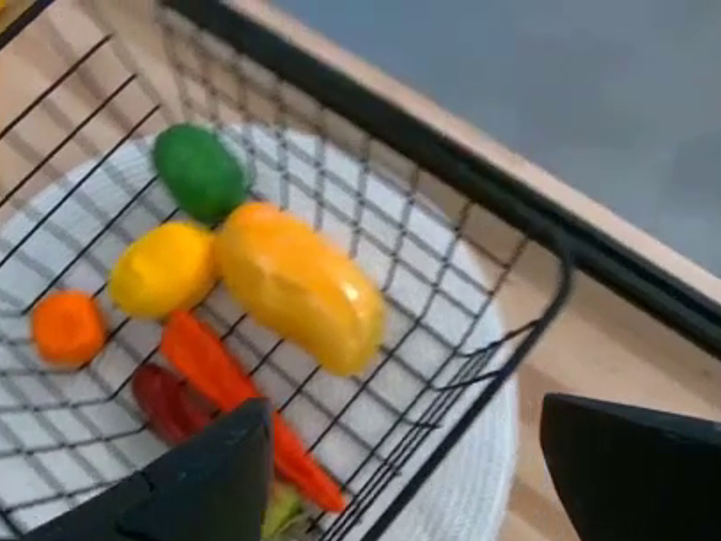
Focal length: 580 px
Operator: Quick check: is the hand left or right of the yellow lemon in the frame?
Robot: Right
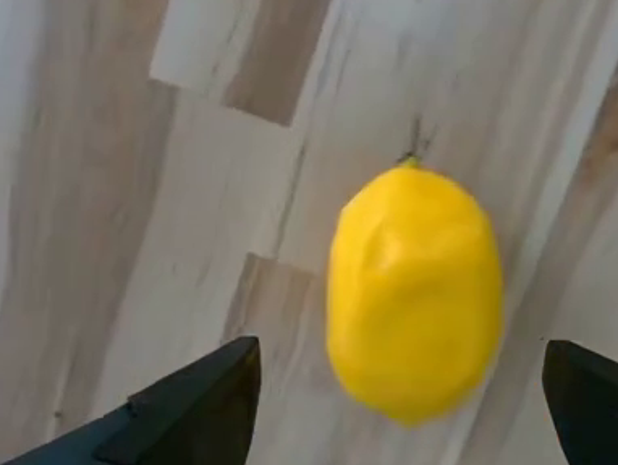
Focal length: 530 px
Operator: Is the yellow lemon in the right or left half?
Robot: Right
